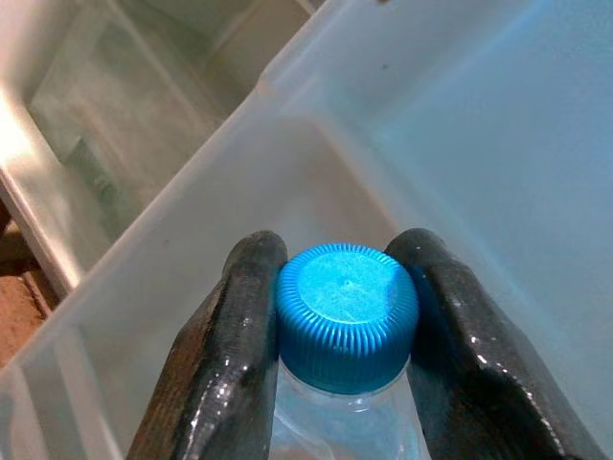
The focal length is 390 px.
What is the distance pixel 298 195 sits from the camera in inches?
8.08

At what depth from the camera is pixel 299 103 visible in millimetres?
181

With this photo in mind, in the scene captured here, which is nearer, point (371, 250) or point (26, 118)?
point (371, 250)

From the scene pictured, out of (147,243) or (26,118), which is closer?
(147,243)

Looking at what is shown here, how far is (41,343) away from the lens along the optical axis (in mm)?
254

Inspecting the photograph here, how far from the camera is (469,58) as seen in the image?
0.647 ft

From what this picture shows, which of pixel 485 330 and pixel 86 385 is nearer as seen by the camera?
pixel 485 330

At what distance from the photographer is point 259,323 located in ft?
0.218

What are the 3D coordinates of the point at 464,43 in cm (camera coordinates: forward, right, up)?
(19.4, 8.1, 9.2)

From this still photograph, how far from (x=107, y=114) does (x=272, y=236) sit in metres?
0.525

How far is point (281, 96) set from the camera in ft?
0.593

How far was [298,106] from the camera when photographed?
0.182 m

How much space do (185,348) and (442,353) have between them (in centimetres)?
4.3

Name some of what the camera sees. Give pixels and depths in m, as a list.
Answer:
- blue-capped bottle (347, 321): 0.072 m

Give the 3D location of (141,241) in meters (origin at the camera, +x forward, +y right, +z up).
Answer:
(0.215, -0.091, -0.009)

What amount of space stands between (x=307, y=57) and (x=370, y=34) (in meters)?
0.029

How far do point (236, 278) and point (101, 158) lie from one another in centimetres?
54.3

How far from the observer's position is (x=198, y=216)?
0.214 m
